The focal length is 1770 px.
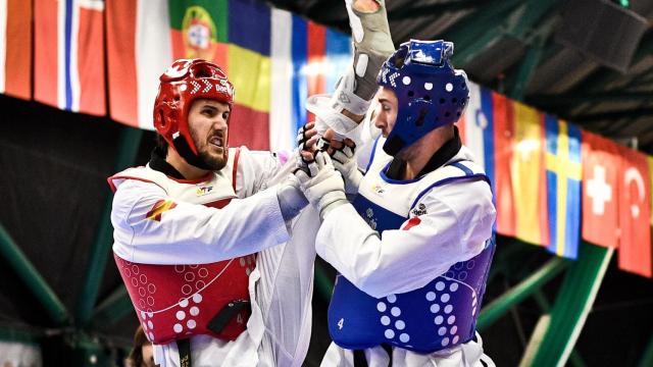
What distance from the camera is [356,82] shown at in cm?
720

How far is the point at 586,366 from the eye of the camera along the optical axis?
1117 inches

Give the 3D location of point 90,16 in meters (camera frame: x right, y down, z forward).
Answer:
(-1.91, -1.35, 14.30)

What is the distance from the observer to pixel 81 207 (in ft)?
54.2

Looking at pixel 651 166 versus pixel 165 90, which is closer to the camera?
pixel 165 90

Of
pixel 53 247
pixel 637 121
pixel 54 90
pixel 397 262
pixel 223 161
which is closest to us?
pixel 397 262

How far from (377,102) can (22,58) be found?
671 cm

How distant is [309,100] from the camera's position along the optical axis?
25.3 ft

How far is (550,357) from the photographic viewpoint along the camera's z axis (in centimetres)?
2358

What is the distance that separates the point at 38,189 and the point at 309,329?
8.79 meters

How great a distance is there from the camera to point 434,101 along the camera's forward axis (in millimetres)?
6590

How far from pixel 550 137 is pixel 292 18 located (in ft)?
19.0

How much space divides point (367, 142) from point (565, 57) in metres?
18.0

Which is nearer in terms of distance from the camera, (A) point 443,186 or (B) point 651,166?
(A) point 443,186

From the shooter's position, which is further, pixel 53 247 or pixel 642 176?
pixel 642 176

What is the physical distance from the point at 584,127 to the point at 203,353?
22.7m

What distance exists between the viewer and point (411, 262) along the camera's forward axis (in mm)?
6191

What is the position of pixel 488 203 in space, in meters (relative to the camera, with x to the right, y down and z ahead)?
(0.59, 0.07, 6.43)

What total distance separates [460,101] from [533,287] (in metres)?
17.4

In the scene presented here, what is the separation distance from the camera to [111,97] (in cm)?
1415

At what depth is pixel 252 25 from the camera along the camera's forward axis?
16734 mm

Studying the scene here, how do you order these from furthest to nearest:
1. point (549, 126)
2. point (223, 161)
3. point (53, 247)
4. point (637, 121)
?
point (637, 121)
point (549, 126)
point (53, 247)
point (223, 161)

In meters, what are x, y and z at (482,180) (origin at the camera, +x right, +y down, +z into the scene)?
(0.57, -0.01, 6.51)
